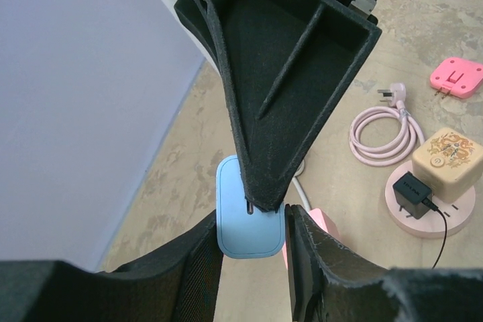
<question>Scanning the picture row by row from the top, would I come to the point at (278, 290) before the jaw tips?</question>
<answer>No.</answer>
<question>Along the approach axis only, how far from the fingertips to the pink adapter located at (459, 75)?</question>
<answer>To be level with the pink adapter located at (459, 75), the gripper must still advance 30 centimetres.</answer>
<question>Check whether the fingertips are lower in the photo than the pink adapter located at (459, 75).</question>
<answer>Yes.</answer>
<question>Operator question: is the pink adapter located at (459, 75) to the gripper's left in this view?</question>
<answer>No.</answer>
